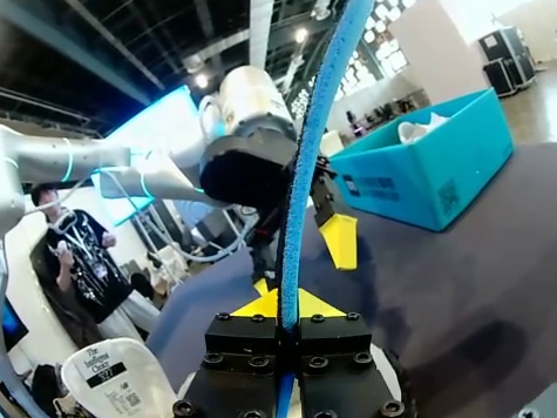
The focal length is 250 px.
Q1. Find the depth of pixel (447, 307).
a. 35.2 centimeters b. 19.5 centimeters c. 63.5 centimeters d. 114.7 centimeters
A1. b

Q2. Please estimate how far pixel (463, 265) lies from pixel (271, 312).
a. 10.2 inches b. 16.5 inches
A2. a

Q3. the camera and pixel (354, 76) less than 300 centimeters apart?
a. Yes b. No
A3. b

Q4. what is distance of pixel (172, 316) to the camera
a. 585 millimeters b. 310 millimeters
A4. a

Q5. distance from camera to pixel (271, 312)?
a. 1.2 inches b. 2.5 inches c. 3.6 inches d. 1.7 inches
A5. c

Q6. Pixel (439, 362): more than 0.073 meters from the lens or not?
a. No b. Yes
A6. b

